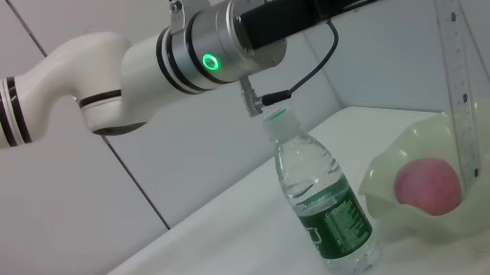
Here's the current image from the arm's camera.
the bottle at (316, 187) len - 0.176 meters.
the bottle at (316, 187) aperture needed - 0.057 meters.
